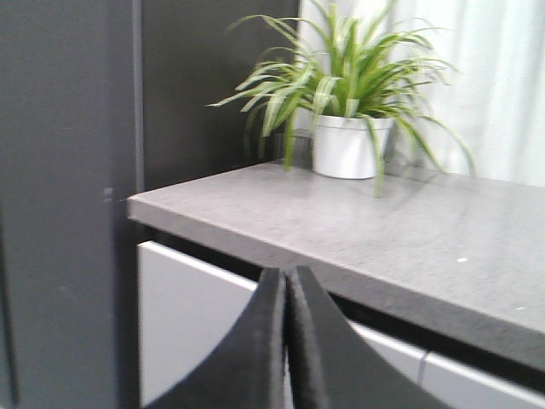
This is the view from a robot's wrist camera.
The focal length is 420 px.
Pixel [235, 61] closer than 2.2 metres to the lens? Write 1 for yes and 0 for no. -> 1
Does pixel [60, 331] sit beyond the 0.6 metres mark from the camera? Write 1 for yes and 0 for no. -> 1
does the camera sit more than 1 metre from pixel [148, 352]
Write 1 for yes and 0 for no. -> 0
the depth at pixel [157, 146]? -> 0.793 metres
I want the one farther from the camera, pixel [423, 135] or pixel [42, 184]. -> Pixel [423, 135]
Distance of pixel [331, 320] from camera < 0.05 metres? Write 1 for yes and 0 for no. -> 0
